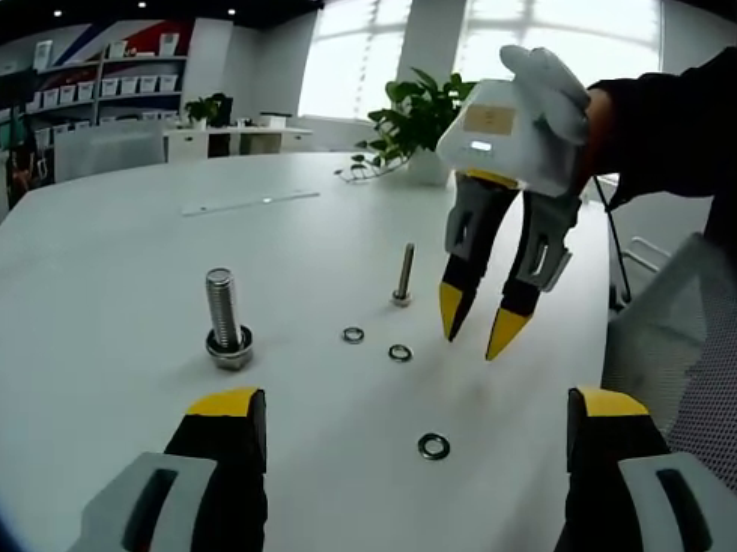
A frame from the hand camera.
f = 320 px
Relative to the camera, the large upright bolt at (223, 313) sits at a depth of 19 centimetres.
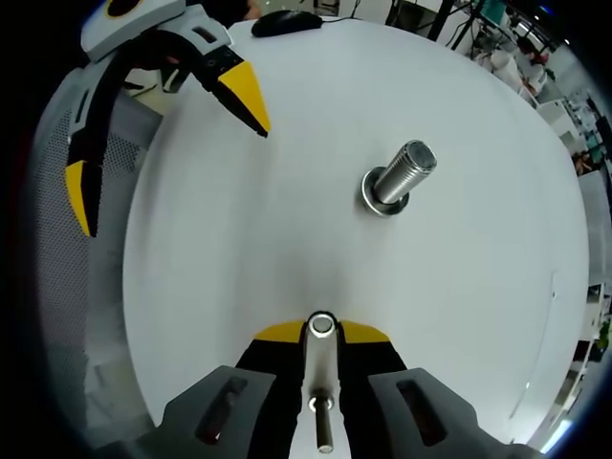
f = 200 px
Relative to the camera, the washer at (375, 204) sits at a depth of 13 centimetres.
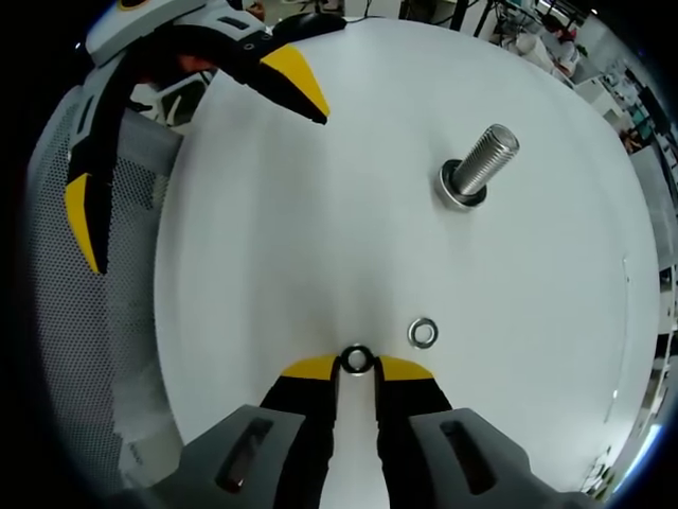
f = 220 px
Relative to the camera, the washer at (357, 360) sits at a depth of 12 centimetres.
